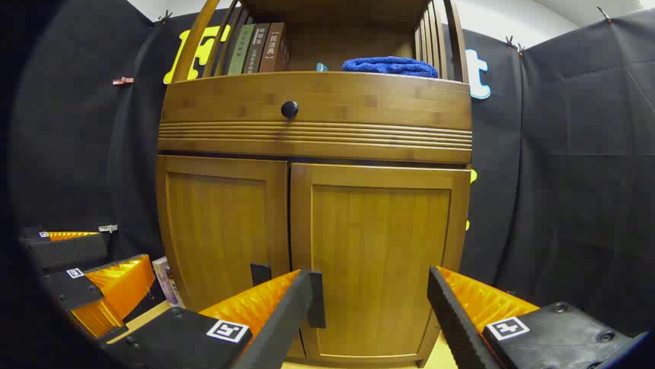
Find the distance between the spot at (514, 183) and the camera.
Roughly 0.897 metres.
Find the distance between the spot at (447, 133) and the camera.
Roughly 0.350 metres.
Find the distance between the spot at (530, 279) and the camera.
Roughly 0.780 metres.
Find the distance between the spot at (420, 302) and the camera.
Roughly 0.382 metres.
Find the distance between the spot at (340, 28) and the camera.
Roughly 0.693 metres.
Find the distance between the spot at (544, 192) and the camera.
Roughly 0.790 metres.
